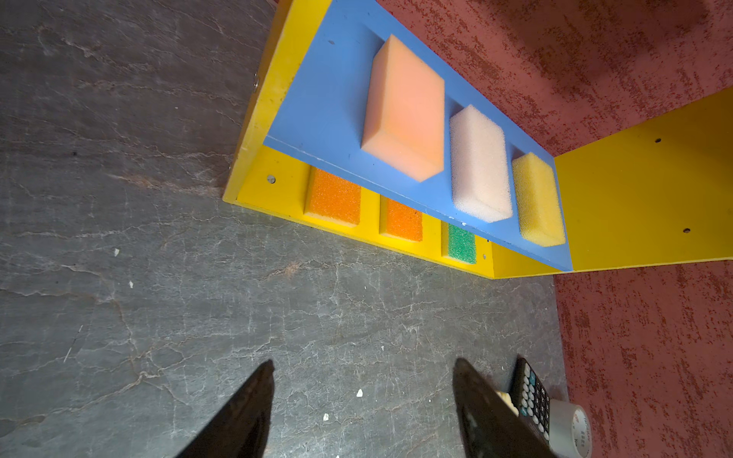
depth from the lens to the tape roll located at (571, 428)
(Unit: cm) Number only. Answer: 50.0
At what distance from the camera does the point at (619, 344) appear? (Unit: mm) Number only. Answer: 610
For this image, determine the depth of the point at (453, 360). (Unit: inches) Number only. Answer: 16.8
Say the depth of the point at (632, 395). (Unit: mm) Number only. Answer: 573
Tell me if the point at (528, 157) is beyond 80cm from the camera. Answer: No.
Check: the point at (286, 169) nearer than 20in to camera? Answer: Yes.
